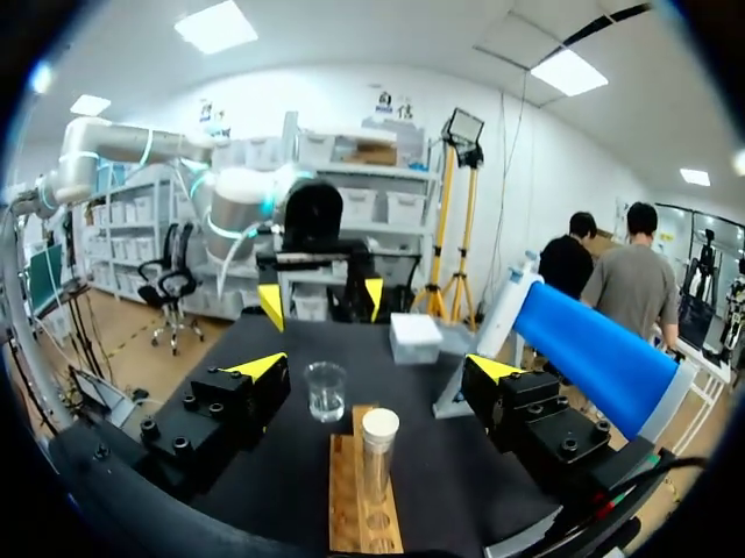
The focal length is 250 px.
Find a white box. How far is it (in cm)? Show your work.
Location: (404, 206)
Endpoints: (388, 207), (423, 209)
Size in pixels = sqrt((423 - 388)^2 + (209 - 207)^2) = 35 px
Actual size: about 25.8 cm
Depth = focal length * actual size / size in pixels = 250 * 25.8 / 35 = 184.3 cm
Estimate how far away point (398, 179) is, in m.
2.093
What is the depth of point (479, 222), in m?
2.304
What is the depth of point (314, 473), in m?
0.241
